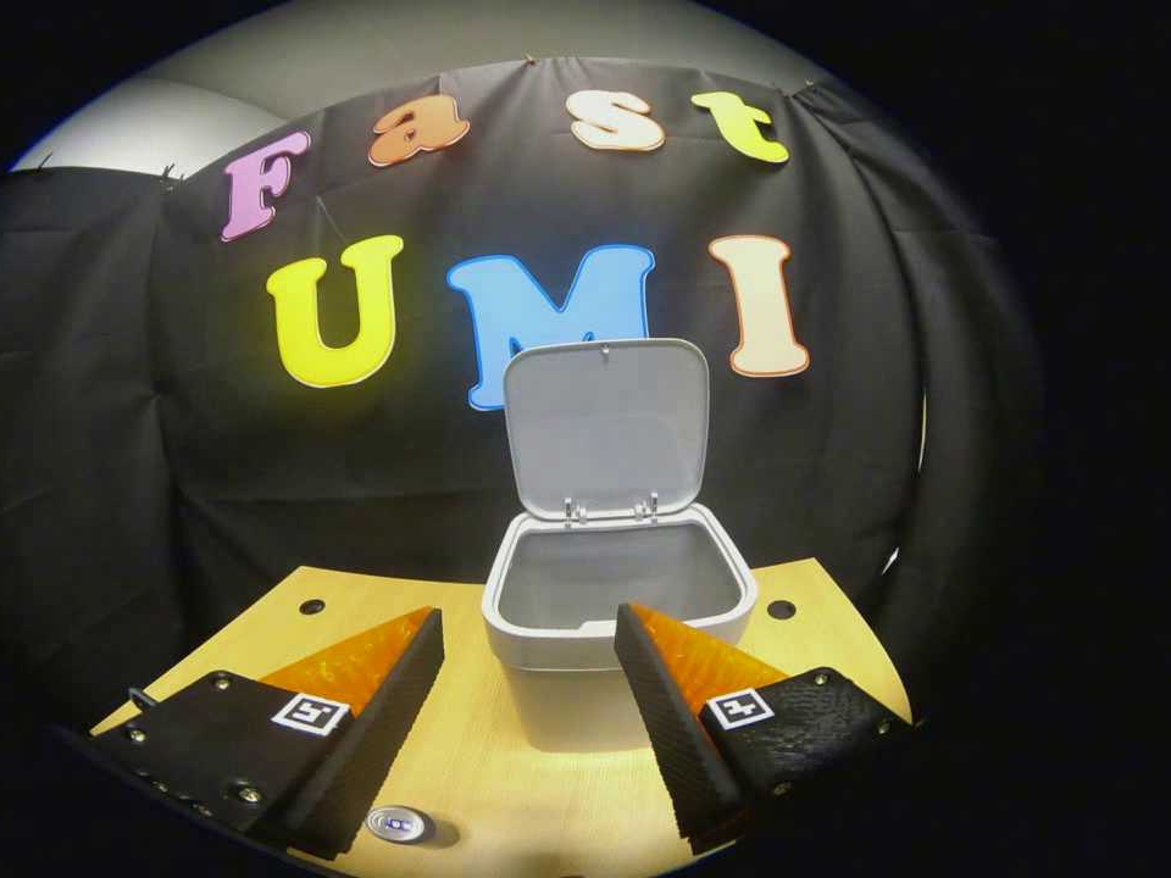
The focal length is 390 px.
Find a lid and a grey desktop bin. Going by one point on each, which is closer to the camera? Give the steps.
Lid: at (603, 398), depth ~ 34.0 cm
Grey desktop bin: at (614, 540), depth ~ 37.8 cm
Depths: 34.0 < 37.8
Closer to the camera: lid
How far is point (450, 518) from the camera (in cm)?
66.5
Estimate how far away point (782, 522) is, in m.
0.645
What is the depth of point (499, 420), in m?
0.621
